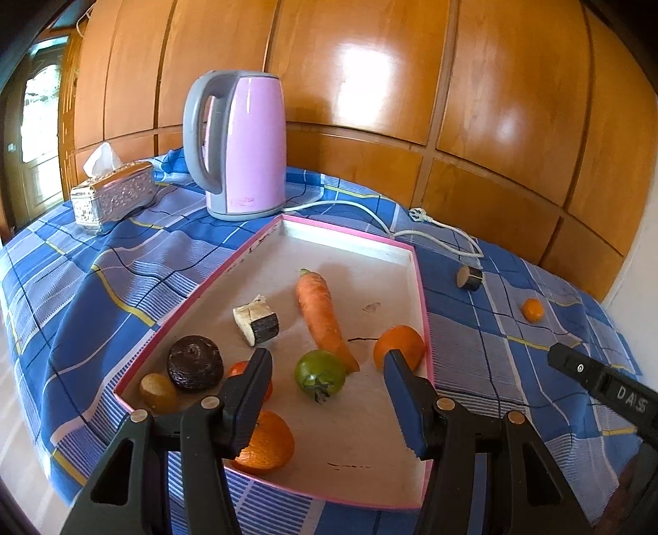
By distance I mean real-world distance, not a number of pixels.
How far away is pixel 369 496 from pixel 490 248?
0.52 m

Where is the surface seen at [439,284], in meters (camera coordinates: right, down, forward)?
(0.149, -0.002, 0.314)

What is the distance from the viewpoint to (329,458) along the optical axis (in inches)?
4.99

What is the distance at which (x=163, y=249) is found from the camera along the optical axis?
273mm

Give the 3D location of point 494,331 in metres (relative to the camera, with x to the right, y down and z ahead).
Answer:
(0.207, 0.056, 0.258)

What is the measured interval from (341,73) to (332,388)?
554 mm

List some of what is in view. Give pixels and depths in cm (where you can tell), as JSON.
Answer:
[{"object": "orange", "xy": [398, 345]}, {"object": "carrot", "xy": [323, 315], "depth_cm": 19.6}]

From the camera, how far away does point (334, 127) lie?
0.46 metres

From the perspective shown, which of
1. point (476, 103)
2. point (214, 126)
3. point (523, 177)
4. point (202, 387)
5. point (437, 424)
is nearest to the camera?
point (437, 424)

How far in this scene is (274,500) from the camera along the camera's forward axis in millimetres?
101

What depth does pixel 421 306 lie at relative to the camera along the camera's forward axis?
0.22 m

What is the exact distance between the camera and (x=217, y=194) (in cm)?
34.3

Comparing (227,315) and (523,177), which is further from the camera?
(523,177)

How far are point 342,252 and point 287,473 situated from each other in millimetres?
263

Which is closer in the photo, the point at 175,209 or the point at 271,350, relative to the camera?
the point at 271,350

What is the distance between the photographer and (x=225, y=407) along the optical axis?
7.1 centimetres

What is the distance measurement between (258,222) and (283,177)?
95 millimetres

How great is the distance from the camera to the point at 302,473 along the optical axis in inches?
4.57
